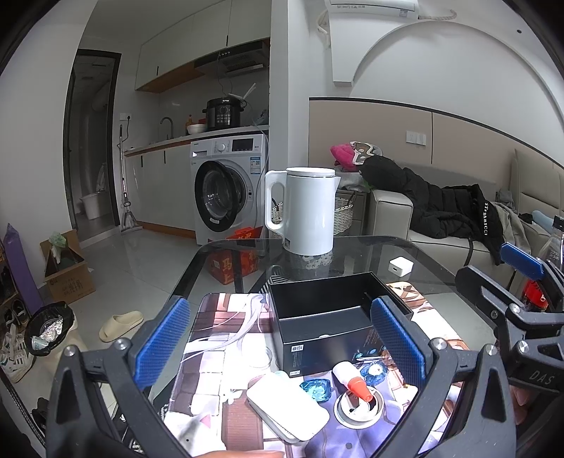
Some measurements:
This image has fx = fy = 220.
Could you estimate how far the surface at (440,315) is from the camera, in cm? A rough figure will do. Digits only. 31
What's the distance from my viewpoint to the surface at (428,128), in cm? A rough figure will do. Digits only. 128
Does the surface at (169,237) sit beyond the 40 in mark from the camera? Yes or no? yes
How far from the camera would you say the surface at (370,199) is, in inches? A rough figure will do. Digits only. 48
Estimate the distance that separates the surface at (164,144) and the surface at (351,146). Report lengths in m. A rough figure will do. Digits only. 1.57
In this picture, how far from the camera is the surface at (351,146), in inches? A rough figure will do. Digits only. 57
